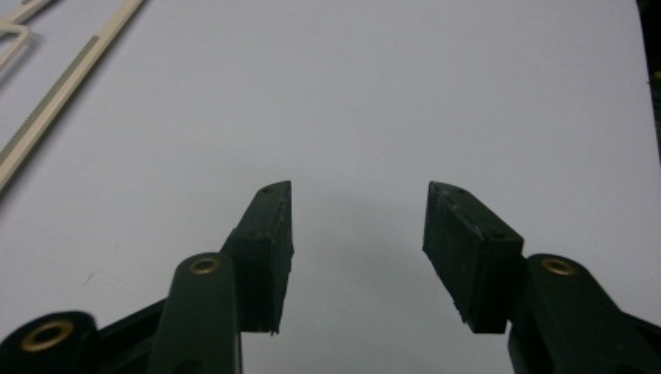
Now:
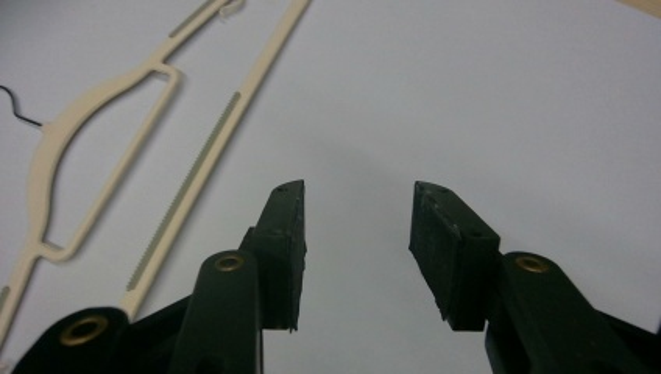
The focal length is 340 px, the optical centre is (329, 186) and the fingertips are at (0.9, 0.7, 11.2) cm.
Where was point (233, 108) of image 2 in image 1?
[91, 47]
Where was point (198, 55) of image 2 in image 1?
[58, 20]
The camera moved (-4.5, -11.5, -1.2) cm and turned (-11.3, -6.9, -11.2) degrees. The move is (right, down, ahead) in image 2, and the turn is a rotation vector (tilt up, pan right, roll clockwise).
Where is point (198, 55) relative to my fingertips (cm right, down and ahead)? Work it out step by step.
In image 1: (58, 20)
Lens distortion: small
With the camera's turn undone = (58, 20) rotated by (11.3, 6.9, 11.2) degrees = (133, -105)
Disparity in y = -105 - 55 = -160 px
Pixels from centre = -105 - 186 = -291 px
Depth = (focal length * move down - pixels from centre * move ahead) / disparity = (340 * (-11.5) - (-291) * (-1.2)) / (-160) = (-3910 - 349.2) / (-160) = -4259.2 / (-160) = 26.6 cm
Right of the camera: about -10.3 cm
Down from the camera: about -10.4 cm
From the fingertips = (right, down, depth) - fingertips = (-10.3, -10.4, 26.6) - (0.9, 0.7, 11.2) = (-11.2, -11.1, 15.4) cm
Between the fingers? no
